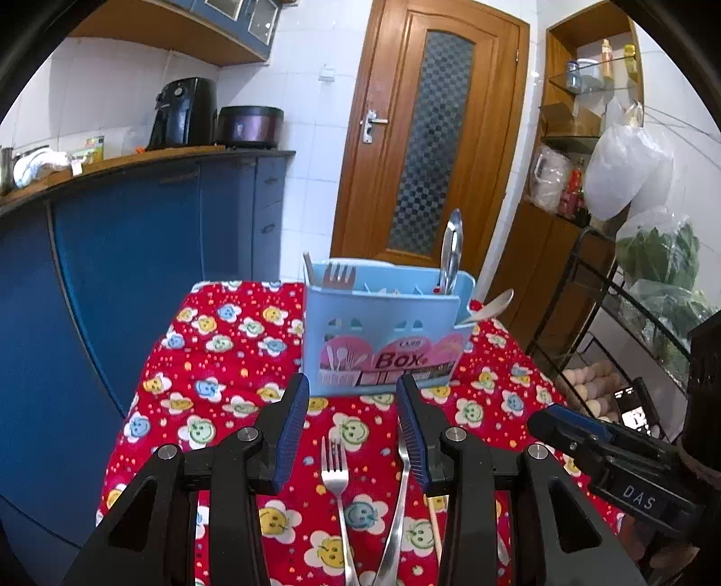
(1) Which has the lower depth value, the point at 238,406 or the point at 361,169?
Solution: The point at 238,406.
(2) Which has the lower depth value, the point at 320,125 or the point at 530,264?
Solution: The point at 530,264.
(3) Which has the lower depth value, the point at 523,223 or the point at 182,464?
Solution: The point at 182,464.
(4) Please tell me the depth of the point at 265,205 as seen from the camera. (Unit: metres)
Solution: Approximately 1.164 meters.
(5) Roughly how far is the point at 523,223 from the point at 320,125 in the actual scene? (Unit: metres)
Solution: Approximately 1.104 meters.
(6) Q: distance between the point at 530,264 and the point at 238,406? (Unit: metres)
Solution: Approximately 1.193 meters.
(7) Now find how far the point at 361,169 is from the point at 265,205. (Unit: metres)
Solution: Approximately 0.502 meters.
